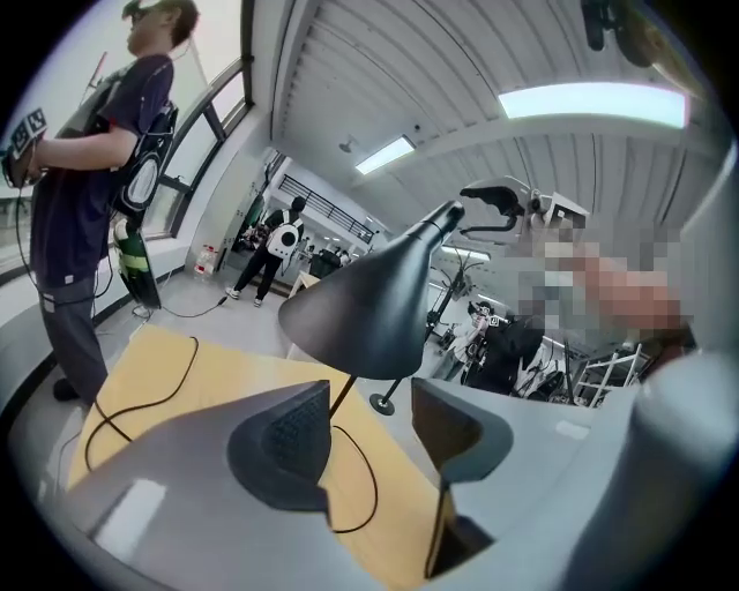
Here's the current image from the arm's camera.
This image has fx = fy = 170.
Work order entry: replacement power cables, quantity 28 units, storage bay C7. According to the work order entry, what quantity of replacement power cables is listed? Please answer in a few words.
28 units
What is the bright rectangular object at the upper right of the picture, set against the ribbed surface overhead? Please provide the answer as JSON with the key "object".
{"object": "ceiling light"}
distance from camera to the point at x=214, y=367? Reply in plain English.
I'd estimate 1.0 feet.
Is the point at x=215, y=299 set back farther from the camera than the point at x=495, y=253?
Nope
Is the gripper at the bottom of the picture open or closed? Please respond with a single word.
Open
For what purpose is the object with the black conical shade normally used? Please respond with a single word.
Lighting
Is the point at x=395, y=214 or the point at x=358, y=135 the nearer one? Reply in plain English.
That's the point at x=358, y=135.
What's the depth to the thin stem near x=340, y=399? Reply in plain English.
The camera is 0.9 feet from the thin stem near x=340, y=399.
